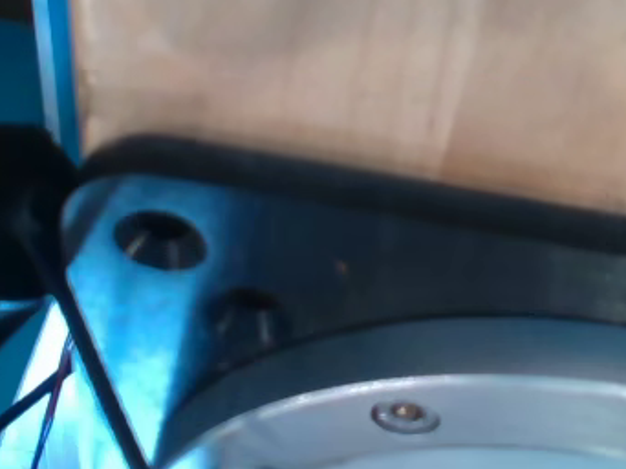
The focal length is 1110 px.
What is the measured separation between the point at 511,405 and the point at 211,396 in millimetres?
39

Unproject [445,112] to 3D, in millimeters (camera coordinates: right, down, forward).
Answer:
(14, -13, 120)

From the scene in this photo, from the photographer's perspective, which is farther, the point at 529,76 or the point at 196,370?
the point at 196,370

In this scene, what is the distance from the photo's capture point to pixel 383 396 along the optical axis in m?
0.140

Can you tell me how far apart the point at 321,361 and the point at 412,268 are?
0.017 metres

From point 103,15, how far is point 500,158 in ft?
0.152

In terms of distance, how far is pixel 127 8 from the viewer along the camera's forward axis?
0.115m

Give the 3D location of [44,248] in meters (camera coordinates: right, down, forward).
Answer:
(-0.034, 0.002, 0.142)

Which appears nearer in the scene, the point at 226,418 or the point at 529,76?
the point at 529,76

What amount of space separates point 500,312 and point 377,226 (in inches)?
0.76

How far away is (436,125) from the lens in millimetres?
122

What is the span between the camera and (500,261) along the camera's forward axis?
5.12 inches

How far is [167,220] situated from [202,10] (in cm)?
3.2

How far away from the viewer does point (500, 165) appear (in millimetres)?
126

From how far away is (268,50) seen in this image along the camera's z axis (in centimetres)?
11.6

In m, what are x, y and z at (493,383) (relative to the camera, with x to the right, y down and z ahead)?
(0.021, 0.018, 0.134)

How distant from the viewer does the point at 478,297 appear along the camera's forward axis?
0.135 meters

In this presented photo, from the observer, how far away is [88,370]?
0.454 ft

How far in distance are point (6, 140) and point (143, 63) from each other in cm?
3.0

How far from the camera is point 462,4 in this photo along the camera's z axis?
0.109m
